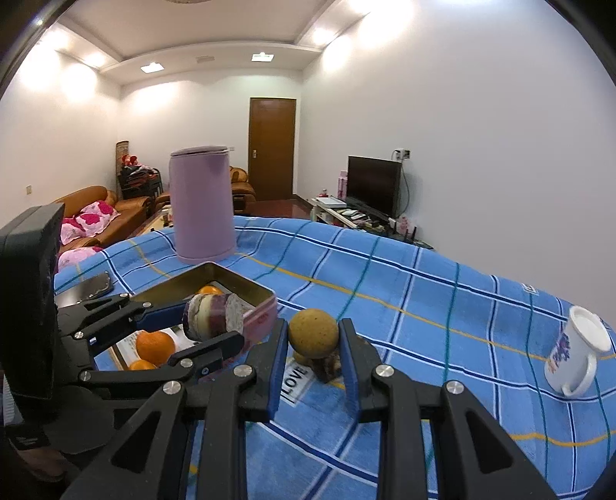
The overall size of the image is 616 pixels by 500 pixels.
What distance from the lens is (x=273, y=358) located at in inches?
3.40

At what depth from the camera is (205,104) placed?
3225 mm

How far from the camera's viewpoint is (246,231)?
1.761 feet

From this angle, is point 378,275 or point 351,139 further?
point 351,139

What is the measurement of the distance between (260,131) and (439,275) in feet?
14.51

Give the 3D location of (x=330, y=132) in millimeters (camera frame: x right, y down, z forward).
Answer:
(259, -1775, 2809)

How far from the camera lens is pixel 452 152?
3.950 ft

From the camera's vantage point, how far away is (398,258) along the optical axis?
15.19 inches

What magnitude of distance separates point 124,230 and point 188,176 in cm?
248.5

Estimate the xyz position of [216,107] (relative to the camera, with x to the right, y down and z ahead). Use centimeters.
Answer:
(-170.9, -285.7, 332.6)

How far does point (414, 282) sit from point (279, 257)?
249 millimetres

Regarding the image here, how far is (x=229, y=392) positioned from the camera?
0.212 ft

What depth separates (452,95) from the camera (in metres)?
1.05

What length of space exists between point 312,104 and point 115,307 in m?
4.11

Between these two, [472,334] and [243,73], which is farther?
[243,73]

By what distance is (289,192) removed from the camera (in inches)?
177.95

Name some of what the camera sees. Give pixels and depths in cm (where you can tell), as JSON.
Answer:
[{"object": "round yellow-brown fruit", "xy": [314, 333], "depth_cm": 10.8}, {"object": "white mug", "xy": [576, 356]}, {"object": "tin", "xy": [246, 287], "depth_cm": 31.7}]

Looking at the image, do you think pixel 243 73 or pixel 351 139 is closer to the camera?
pixel 351 139
